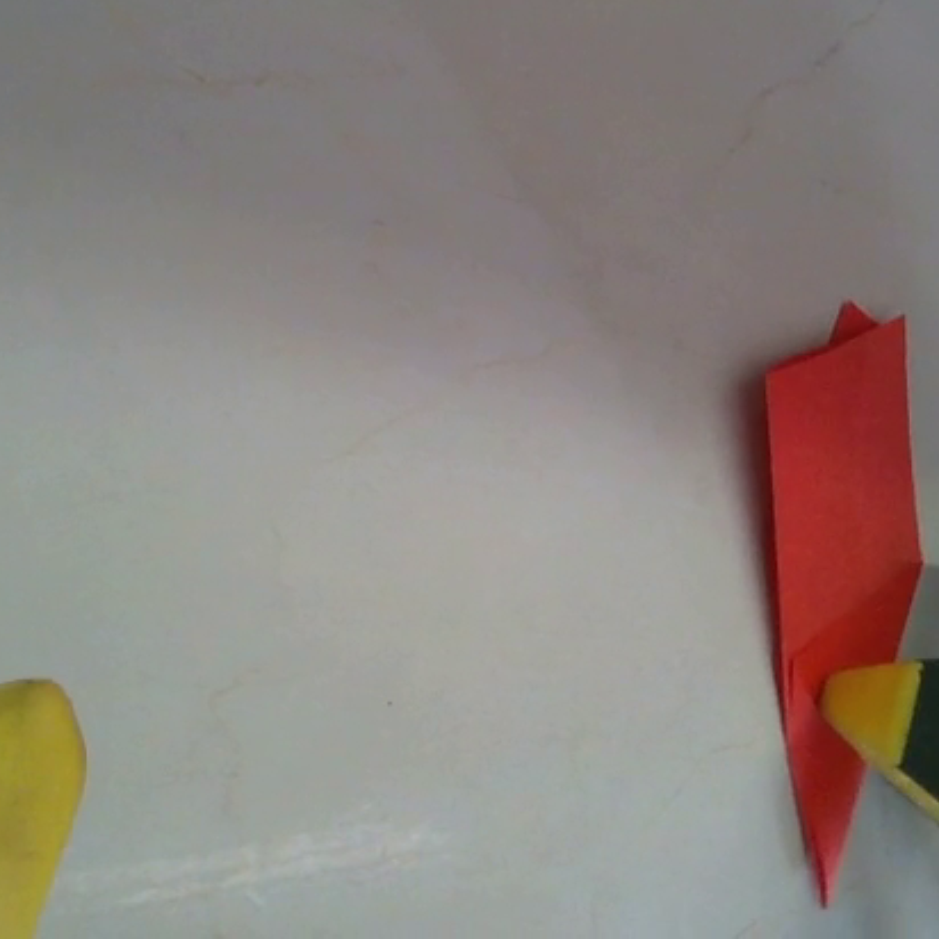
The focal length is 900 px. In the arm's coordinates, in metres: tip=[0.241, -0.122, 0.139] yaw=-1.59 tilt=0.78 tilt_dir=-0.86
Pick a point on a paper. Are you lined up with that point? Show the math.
Paper: at (842, 529)
Going straight down, the gripper lands at: (184, 574)
Error right in the picture ≈ 0.234 m
Error up in the picture ≈ -0.008 m (measured parallel to the ground, though from here the point appears above the landing spot)
Picture right, in the arm's axes = (cos(yaw), sin(yaw)) = (cos(-1.59), sin(-1.59)) = (-0.019, -1.000)
Picture up, in the arm's axes = (-sin(yaw), cos(yaw)) = (1.000, -0.019)
Move = error right × picture right + error up × picture up = 0.234 × (-0.019, -1.000) + (-0.008) × (1.000, -0.019) = (-0.012, -0.234) m
Target = tip + move = (0.241, -0.122) + (-0.012, -0.234) = (0.229, -0.356) m
Length of the move = √((-0.012)² + (-0.234)²) = 0.234 m
Lined up (within 0.02 m)? 0.234 ≥ 0.02, so no
